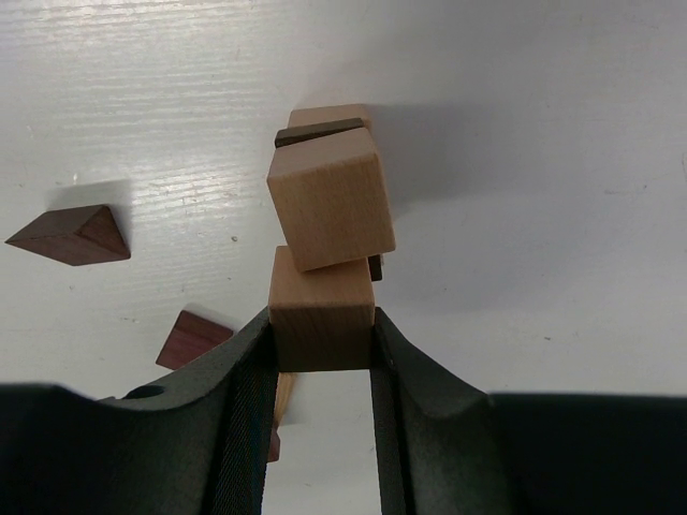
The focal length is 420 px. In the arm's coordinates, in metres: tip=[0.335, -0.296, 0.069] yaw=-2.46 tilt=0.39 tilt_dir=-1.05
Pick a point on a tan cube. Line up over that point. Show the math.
Tan cube: pixel (320, 308)
Where the gripper would land: (325, 310)
Offset right in the picture ≈ -0.002 m
Offset up in the picture ≈ 0.018 m
Picture right, in the arm's axes = (cos(yaw), sin(yaw)) = (cos(-2.46), sin(-2.46)) = (-0.777, -0.630)
Picture up, in the arm's axes = (-sin(yaw), cos(yaw)) = (0.630, -0.777)
Move = offset right × picture right + offset up × picture up = -0.002 × (-0.777, -0.630) + 0.018 × (0.630, -0.777) = (0.013, -0.013) m
Target = tip + move = (0.335, -0.296) + (0.013, -0.013) = (0.348, -0.309) m
Length of the move = √(0.013² + (-0.013)²) = 0.018 m
Lined up before the move (within 0.02 m)? 0.018 < 0.02, so yes
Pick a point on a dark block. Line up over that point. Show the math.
Dark block: pixel (77, 236)
Where the gripper would land: (325, 310)
Offset right in the picture ≈ -0.098 m
Offset up in the picture ≈ 0.016 m
Picture right, in the arm's axes = (cos(yaw), sin(yaw)) = (cos(-2.46), sin(-2.46)) = (-0.777, -0.630)
Picture up, in the arm's axes = (-sin(yaw), cos(yaw)) = (0.630, -0.777)
Move = offset right × picture right + offset up × picture up = -0.098 × (-0.777, -0.630) + 0.016 × (0.630, -0.777) = (0.086, 0.049) m
Target = tip + move = (0.335, -0.296) + (0.086, 0.049) = (0.421, -0.247) m
Length of the move = √(0.086² + 0.049²) = 0.099 m
Lined up before the move (within 0.02 m)? 0.099 ≥ 0.02, so no
